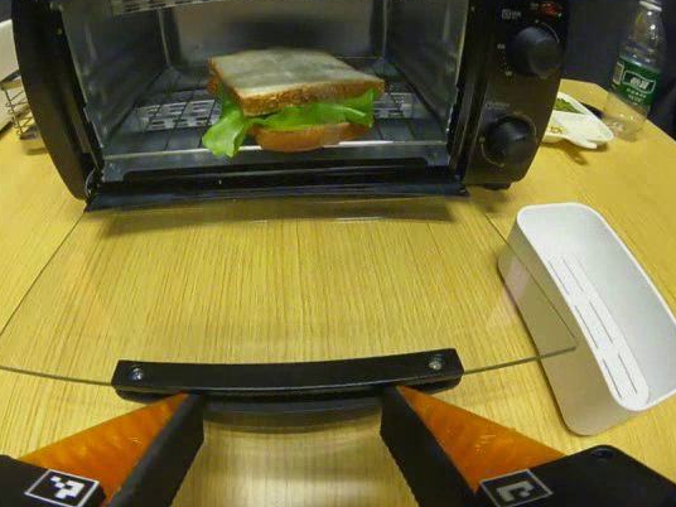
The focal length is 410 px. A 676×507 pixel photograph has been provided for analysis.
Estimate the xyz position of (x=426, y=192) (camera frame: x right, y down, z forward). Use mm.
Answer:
(64, -48, 278)

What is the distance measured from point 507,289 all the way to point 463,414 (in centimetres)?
13.3

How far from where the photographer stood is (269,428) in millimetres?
174

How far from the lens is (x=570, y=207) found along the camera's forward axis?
233 millimetres

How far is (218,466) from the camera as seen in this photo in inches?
6.15

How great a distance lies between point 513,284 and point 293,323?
0.134 m

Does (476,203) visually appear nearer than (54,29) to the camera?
No

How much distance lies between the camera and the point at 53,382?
17.1 centimetres

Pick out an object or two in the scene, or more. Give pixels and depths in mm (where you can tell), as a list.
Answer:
- white rectangular tray [607, 309]: 215 mm
- sandwich [291, 99]: 244 mm
- black electric oven [531, 88]: 219 mm
- water bottle [636, 69]

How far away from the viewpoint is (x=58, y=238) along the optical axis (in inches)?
9.89

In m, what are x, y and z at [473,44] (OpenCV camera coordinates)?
(0.087, -0.142, 0.207)

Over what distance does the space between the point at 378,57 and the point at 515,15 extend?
234 millimetres

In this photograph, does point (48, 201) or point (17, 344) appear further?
point (48, 201)

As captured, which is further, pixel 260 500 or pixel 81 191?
pixel 81 191

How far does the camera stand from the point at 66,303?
211 mm

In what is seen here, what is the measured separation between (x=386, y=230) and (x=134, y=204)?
17.7 centimetres

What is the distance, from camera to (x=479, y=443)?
0.342 feet

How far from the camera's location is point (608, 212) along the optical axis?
0.299 metres
